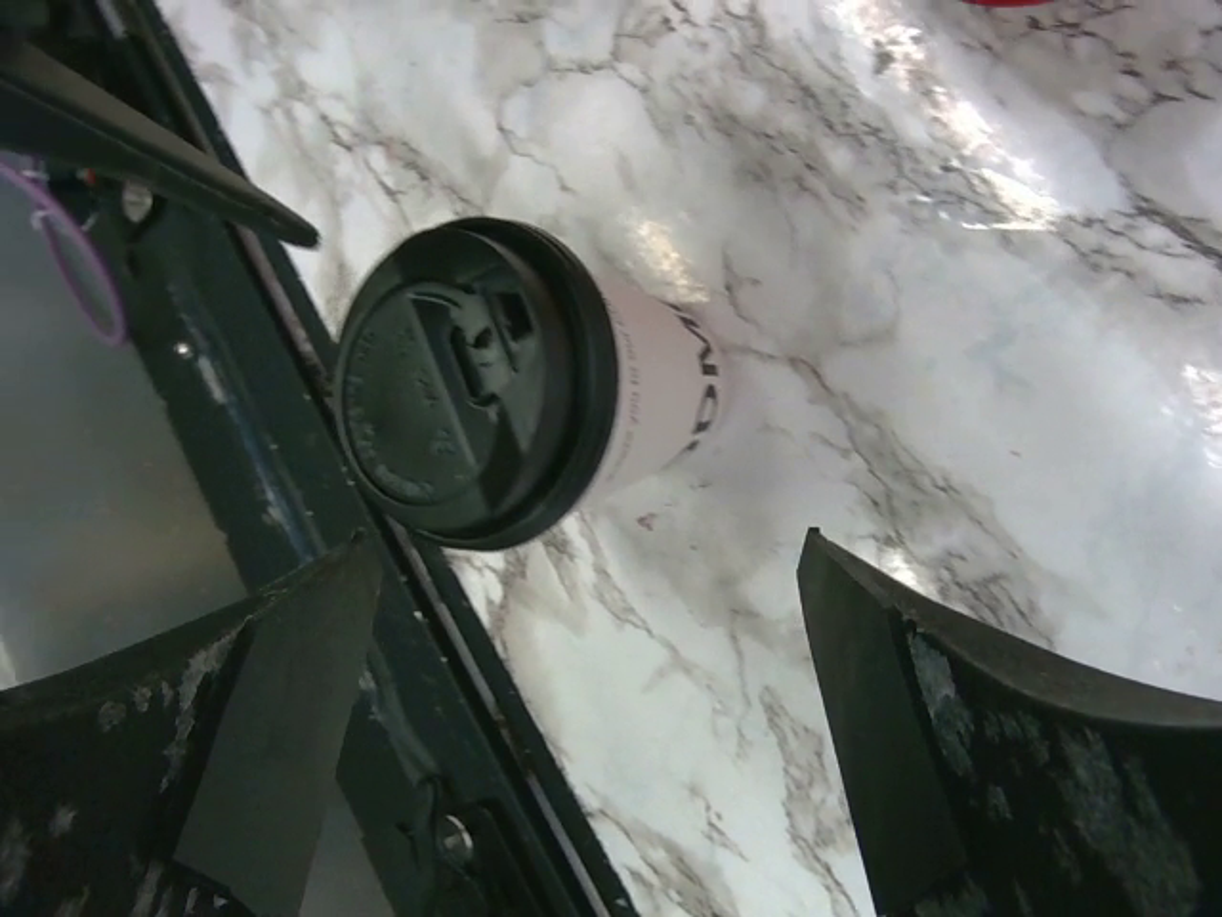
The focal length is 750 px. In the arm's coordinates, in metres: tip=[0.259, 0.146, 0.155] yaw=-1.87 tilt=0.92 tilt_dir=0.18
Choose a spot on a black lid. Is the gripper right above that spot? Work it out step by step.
Black lid: at (472, 392)
Where the gripper would land: (804, 485)
Gap right in the image ≈ -0.047 m
Gap up in the image ≈ 0.034 m
Image right, in the arm's axes = (cos(yaw), sin(yaw)) = (cos(-1.87), sin(-1.87)) = (-0.295, -0.956)
Image up, in the arm's axes = (-sin(yaw), cos(yaw)) = (0.956, -0.295)
Move = gap right × image right + gap up × image up = -0.047 × (-0.295, -0.956) + 0.034 × (0.956, -0.295) = (0.046, 0.035) m
Target = tip + move = (0.259, 0.146) + (0.046, 0.035) = (0.305, 0.181) m
Distance to move = √(0.046² + 0.035²) = 0.058 m
Lined up (within 0.02 m)? 0.058 ≥ 0.02, so no
